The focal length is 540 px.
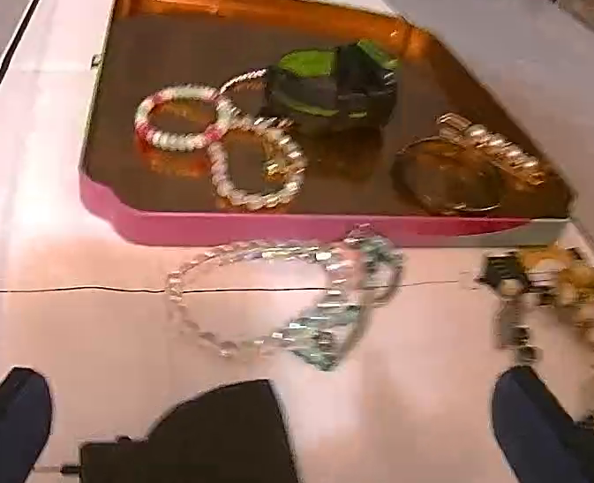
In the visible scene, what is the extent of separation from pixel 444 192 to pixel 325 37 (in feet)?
0.62

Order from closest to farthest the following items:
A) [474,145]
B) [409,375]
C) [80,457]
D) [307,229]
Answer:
[80,457]
[409,375]
[307,229]
[474,145]

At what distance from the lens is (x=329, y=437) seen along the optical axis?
16.6 centimetres

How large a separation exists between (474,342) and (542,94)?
0.31 metres

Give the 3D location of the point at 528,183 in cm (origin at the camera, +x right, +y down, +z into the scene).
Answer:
(13.9, -3.4, 30.5)

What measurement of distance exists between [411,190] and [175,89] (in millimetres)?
135

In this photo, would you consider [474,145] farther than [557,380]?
Yes

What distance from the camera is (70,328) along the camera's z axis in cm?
17.0

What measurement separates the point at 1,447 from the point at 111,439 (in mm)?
75

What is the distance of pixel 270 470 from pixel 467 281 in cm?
12.7

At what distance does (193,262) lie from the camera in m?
0.20

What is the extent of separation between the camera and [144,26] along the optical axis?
345 millimetres

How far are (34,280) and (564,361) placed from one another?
215mm

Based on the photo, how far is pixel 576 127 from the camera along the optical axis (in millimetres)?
397

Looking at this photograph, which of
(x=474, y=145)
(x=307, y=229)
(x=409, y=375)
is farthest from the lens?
(x=474, y=145)

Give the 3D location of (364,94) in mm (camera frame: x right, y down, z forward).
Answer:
(37, -78, 282)

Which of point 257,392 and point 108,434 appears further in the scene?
point 257,392

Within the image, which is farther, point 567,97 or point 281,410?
point 567,97

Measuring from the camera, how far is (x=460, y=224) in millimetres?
237

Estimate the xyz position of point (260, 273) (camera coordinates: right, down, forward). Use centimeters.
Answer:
(-1.4, 1.2, 20.9)

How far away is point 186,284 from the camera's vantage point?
19.6 centimetres

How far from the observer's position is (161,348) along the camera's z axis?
175 mm

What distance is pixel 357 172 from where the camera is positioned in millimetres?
275
